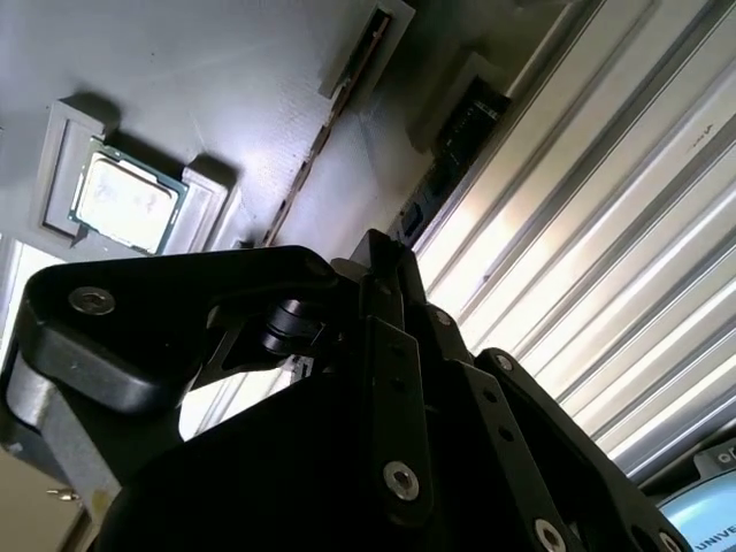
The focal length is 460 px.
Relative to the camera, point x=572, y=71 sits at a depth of 7 inches.
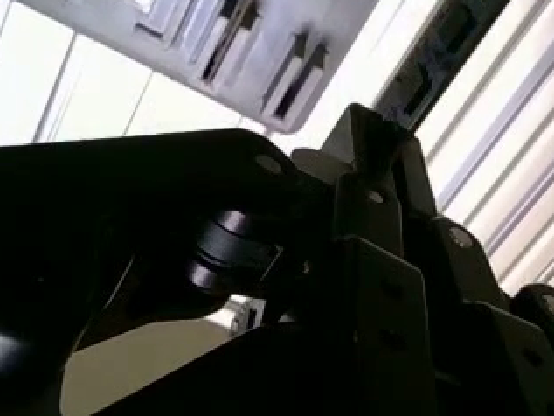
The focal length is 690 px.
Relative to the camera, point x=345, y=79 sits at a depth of 13 inches.
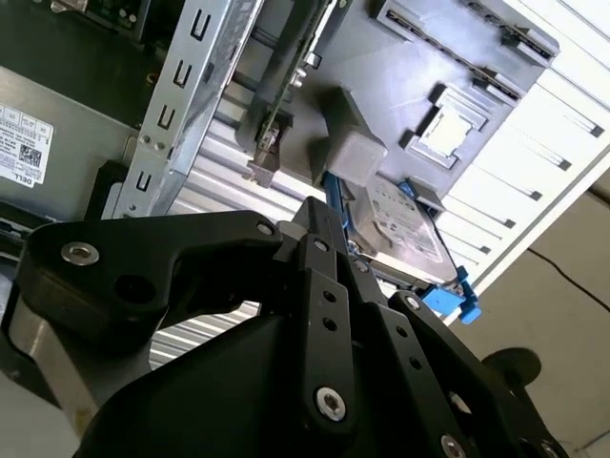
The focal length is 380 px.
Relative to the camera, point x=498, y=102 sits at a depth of 13 inches.
